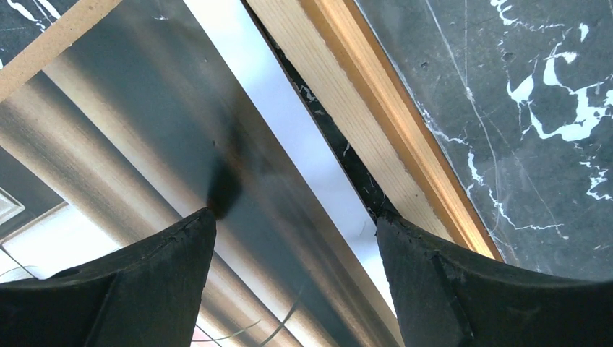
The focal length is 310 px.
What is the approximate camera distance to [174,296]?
0.101m

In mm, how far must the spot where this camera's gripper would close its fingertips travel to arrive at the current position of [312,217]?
9

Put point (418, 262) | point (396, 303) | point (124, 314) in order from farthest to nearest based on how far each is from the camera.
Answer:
point (396, 303)
point (418, 262)
point (124, 314)

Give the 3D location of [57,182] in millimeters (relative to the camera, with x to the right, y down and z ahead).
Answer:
(-118, 3, 149)

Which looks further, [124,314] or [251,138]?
[251,138]

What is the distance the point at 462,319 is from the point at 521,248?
0.110 meters

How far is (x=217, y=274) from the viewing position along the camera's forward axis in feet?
0.575

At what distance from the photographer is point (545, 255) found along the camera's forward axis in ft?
0.515

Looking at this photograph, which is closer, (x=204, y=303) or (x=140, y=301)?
(x=140, y=301)

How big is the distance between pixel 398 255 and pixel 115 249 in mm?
148

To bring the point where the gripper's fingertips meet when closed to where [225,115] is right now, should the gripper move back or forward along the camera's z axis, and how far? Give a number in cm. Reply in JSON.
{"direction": "back", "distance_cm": 2.2}

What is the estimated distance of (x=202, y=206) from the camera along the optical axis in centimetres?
15.2

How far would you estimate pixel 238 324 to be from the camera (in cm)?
19.7

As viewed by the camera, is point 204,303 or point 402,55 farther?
point 204,303

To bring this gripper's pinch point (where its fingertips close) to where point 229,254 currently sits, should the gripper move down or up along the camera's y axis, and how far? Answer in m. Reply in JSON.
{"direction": "down", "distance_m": 0.024}

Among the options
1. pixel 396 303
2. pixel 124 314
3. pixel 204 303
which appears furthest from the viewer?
pixel 204 303

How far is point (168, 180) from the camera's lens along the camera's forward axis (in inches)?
5.71

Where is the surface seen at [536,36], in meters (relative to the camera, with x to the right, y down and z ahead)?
(0.083, -0.049, 0.108)

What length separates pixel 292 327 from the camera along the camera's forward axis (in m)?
0.196

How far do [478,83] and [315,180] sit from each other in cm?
7.5

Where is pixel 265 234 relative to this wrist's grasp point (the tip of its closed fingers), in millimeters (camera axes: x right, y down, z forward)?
(-15, 12, 10)

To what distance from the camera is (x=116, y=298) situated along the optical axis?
0.069 meters

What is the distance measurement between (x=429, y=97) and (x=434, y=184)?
0.132 feet

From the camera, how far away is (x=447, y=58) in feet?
0.373

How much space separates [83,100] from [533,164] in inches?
7.53

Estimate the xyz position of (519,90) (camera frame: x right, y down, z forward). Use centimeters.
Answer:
(8.4, -3.3, 11.8)

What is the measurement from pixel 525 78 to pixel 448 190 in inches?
2.08
